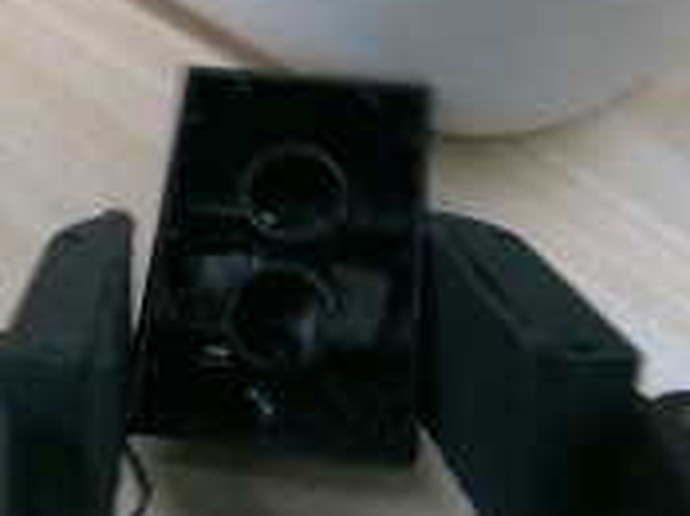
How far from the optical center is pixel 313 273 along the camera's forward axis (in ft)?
0.30

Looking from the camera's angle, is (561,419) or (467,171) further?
(467,171)

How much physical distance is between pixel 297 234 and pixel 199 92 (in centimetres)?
2.0

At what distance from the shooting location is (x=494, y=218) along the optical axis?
133 mm

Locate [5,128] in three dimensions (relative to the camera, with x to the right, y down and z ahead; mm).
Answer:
(-55, -21, 133)

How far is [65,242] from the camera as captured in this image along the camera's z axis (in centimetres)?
8.9

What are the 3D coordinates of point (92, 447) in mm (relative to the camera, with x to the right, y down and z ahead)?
(-21, 16, 71)

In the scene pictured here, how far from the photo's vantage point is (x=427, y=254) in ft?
0.31

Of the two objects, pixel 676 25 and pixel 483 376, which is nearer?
pixel 483 376

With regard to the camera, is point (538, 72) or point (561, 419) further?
point (538, 72)

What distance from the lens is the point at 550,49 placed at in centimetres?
10.7

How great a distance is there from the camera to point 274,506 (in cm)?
11.2

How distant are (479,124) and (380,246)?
0.070 ft

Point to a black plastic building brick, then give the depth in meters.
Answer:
(285, 269), 0.090 meters

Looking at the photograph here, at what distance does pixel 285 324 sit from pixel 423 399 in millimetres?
17

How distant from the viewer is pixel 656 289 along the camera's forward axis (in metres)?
0.13

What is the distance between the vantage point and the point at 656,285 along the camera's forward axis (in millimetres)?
130

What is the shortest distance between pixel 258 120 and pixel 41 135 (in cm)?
5.4
